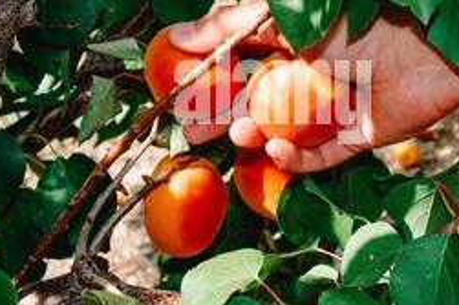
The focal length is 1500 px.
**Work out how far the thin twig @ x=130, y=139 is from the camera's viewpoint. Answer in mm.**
770 mm

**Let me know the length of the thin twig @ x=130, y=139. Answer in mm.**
186 mm

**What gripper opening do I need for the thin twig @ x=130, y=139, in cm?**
0.5 cm

